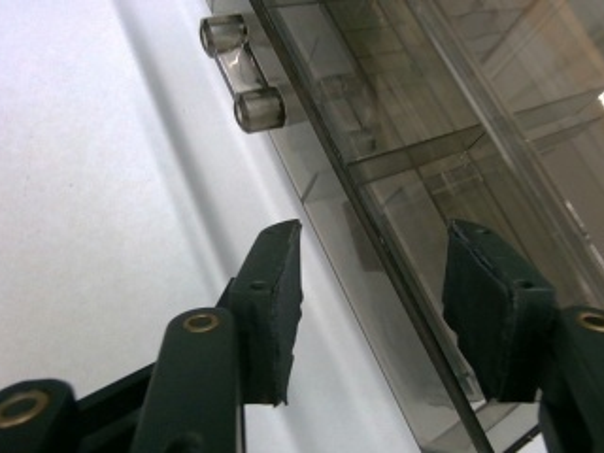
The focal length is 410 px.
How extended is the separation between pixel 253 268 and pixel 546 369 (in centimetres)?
5.7

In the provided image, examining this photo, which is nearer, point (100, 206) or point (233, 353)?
point (233, 353)

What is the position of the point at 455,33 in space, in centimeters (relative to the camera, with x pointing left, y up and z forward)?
(-4.3, 5.4, 11.0)

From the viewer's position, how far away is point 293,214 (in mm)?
197

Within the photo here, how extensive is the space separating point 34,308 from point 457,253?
15.2 centimetres

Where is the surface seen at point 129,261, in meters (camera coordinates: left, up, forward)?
(0.069, -0.014, 0.173)

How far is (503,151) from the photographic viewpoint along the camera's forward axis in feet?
0.278

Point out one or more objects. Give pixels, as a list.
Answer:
- clear two-knob handle (242, 72)
- drawer panel (384, 255)

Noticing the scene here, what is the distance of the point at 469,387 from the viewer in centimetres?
8.8

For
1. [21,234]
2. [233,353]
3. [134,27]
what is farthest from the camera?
[134,27]

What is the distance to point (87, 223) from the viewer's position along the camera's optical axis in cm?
17.5

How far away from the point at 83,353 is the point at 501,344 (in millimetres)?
147

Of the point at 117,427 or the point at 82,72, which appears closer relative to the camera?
the point at 117,427

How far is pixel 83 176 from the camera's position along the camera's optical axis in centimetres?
18.2

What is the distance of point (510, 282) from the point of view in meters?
0.070

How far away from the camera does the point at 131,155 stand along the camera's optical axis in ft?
0.622

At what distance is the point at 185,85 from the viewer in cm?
20.9

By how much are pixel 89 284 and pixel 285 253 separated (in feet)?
0.370
